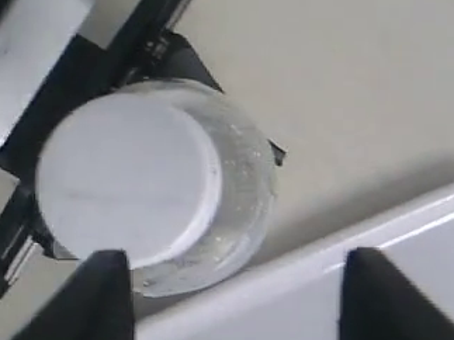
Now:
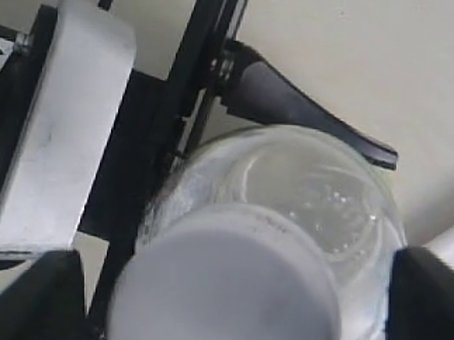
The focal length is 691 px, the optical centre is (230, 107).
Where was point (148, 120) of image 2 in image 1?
[82, 78]
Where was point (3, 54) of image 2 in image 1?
out of view
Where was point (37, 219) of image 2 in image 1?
out of view
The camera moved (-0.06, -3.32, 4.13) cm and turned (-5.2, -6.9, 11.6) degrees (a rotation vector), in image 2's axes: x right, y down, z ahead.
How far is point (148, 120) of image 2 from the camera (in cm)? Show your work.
Match in image 1: (82, 78)
Lens distortion: small
With the camera's turn undone = (82, 78) rotated by (5.2, 6.9, -11.6) degrees = (157, 38)
Parallax in y = 38 − 120 = -82 px
Pixels from centre = 38 − 107 = -69 px
Depth = (focal length × move down − pixels from centre × move ahead) ÷ parallax = (691 × (-3.32) − (-69) × 4.13) ÷ (-82) = (-2294.12 − (-284.97)) ÷ (-82) = -2009.15 ÷ (-82) = 24.5 cm
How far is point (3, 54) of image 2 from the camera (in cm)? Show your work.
Match in image 1: out of view, so can't triangulate
Depth ≈ 25.1 cm
